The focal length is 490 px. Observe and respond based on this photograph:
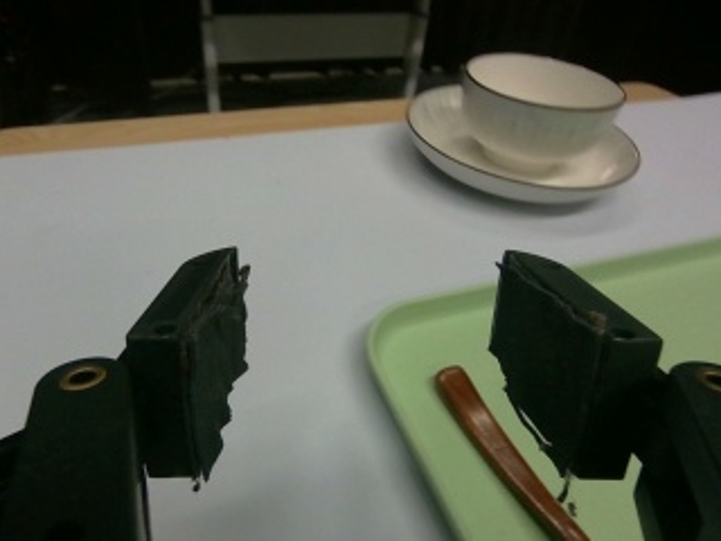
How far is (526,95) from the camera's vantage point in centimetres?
41.5

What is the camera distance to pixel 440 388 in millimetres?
227

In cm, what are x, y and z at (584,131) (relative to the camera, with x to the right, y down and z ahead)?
(15.2, -9.5, 34.4)

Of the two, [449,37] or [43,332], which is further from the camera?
[449,37]

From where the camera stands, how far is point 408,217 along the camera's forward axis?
345 mm

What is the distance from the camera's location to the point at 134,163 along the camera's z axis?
0.359 metres

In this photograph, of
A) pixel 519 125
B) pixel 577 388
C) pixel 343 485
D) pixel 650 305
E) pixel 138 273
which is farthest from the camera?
pixel 519 125

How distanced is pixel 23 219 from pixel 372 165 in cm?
25.1

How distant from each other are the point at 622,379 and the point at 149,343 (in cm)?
7.1

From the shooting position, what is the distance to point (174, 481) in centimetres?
18.5

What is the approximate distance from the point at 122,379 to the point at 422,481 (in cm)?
16.1

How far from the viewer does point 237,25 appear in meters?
1.581

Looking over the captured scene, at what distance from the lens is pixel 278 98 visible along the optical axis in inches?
79.20

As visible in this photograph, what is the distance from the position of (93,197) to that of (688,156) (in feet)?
1.678

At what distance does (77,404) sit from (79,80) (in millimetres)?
2152

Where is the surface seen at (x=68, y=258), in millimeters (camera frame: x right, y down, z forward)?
(-171, -7, 273)

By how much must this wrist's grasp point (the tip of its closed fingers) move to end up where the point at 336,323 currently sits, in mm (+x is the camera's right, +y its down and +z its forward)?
(-14, 21, 146)

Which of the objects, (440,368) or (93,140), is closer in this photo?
(440,368)

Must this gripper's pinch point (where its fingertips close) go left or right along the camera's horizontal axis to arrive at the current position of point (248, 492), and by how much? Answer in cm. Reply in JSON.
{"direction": "left", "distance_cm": 4.4}

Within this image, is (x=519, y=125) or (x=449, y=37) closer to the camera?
(x=519, y=125)

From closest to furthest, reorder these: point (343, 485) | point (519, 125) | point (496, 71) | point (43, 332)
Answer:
1. point (343, 485)
2. point (43, 332)
3. point (519, 125)
4. point (496, 71)

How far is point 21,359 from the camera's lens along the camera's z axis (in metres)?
0.218

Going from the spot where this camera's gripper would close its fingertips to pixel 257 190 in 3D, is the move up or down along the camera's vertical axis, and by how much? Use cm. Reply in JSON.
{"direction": "up", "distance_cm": 6.5}

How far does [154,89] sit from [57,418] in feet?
7.337

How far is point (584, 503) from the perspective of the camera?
201 millimetres

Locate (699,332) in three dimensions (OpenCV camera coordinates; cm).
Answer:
(18.9, 3.5, 28.6)

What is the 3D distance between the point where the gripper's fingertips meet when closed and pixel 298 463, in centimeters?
11.3
